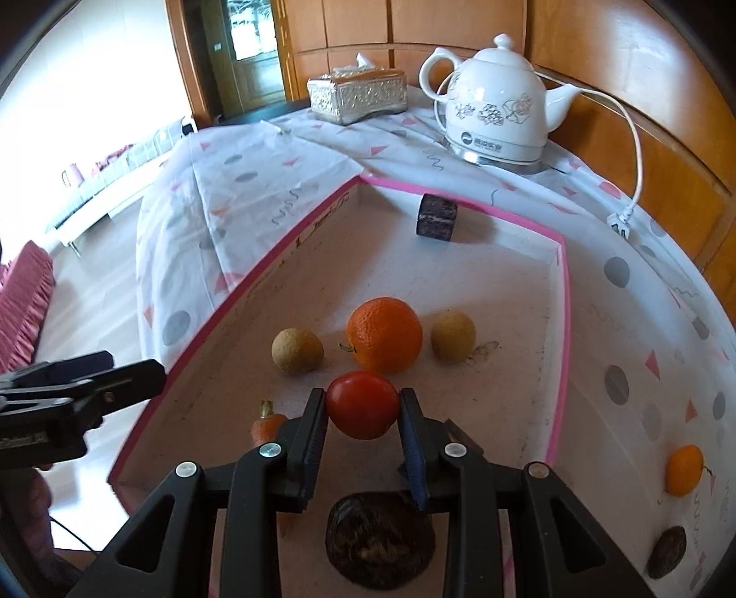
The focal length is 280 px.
Along the viewing direction, how far away is the glazed ceramic kettle located at (495, 115)?
243 mm
Which of these is closer to the viewer: point (284, 105) or the tomato located at (362, 405)?
the tomato located at (362, 405)
How far is point (301, 268) away from the tomato located at (362, 405)?
128 mm
Depth to the matt cardboard tray located at (515, 295), please.
177 mm
the camera and point (301, 268) more than 300 mm apart? Yes or no?
no
